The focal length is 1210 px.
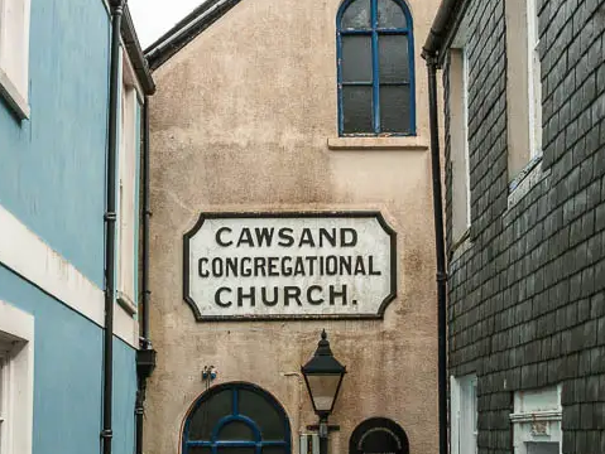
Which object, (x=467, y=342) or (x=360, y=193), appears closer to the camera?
(x=467, y=342)

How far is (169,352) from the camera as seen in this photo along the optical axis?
13.1 meters

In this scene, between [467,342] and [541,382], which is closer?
[541,382]

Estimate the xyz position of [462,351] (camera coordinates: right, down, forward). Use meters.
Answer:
(1.24, 0.96, 9.31)

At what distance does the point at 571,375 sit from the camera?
590cm

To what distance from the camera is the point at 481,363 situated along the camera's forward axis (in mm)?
8435

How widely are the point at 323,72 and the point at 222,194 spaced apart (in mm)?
1784

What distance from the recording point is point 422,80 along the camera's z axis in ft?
44.9

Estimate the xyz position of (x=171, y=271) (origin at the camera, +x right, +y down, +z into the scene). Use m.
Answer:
(-1.44, 0.49, 13.25)

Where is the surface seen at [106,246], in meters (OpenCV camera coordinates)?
(-1.68, 0.17, 10.31)

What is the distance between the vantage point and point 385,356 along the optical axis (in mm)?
13163

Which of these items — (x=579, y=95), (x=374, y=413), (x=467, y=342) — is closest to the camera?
(x=579, y=95)

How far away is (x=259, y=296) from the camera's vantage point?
43.4 ft

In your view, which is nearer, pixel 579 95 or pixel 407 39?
pixel 579 95

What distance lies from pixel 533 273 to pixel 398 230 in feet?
21.6

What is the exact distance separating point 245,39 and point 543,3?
7399 millimetres

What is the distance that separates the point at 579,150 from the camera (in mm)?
5733

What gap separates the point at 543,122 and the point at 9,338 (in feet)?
10.4

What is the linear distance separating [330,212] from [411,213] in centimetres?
90

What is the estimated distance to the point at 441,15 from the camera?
986cm

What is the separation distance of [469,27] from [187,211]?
202 inches

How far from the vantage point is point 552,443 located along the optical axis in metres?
6.79

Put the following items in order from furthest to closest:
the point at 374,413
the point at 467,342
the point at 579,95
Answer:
the point at 374,413 > the point at 467,342 > the point at 579,95
